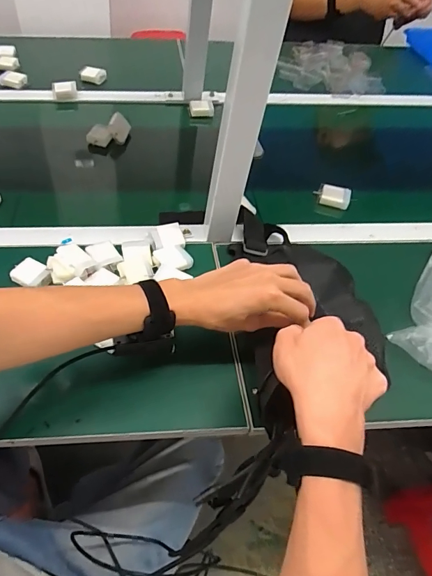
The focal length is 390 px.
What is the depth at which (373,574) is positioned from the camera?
1040 mm

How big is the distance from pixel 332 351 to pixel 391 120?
3.000ft

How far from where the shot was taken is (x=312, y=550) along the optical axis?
0.263m

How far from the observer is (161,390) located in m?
0.460

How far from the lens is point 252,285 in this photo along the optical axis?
0.432 meters

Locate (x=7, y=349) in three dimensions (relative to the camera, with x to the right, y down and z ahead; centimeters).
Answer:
(-19.2, 5.6, 32.7)

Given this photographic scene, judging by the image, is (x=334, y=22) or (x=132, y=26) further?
(x=132, y=26)

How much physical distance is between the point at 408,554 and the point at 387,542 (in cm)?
6.6

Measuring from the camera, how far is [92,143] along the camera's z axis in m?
0.761

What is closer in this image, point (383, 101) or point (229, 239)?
point (229, 239)

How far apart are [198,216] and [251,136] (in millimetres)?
169

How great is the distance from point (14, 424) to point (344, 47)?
122.3cm

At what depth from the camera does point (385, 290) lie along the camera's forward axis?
0.648 metres

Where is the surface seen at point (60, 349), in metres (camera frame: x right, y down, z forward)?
(-0.156, 0.062, 0.362)

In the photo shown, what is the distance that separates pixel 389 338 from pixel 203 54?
2.243 feet

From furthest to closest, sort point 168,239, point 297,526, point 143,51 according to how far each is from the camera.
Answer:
1. point 143,51
2. point 168,239
3. point 297,526

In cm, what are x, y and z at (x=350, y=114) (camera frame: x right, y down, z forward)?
(30.7, -41.0, 104.2)

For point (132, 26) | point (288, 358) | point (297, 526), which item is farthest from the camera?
point (132, 26)

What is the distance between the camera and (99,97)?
2.910 feet

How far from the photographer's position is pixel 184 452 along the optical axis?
637 millimetres

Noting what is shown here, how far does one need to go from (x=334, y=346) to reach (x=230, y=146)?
0.311 metres

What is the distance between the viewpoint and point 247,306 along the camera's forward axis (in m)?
0.427

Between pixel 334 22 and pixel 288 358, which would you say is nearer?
pixel 288 358
